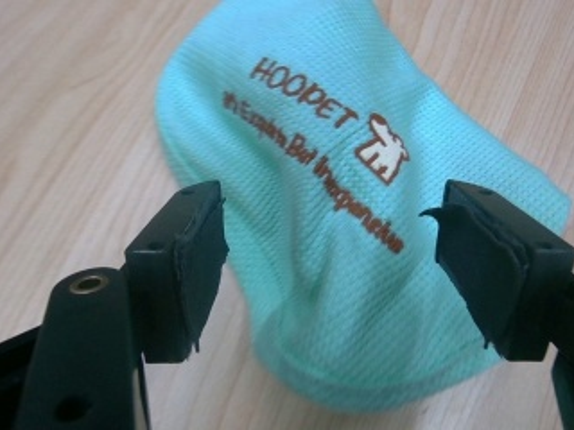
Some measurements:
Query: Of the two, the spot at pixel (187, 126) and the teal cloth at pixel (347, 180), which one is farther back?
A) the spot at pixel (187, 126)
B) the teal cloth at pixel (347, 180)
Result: A)
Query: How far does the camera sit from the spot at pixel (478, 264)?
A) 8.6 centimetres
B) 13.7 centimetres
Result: A)
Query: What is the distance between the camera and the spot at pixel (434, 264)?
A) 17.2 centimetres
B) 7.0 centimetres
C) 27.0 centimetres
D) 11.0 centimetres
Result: D)
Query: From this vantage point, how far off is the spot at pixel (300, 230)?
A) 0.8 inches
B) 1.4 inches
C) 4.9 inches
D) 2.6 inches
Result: C)
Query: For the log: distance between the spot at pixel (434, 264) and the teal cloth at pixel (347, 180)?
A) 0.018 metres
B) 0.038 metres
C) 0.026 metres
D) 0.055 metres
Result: B)
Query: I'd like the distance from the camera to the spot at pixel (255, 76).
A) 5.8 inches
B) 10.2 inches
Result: A)
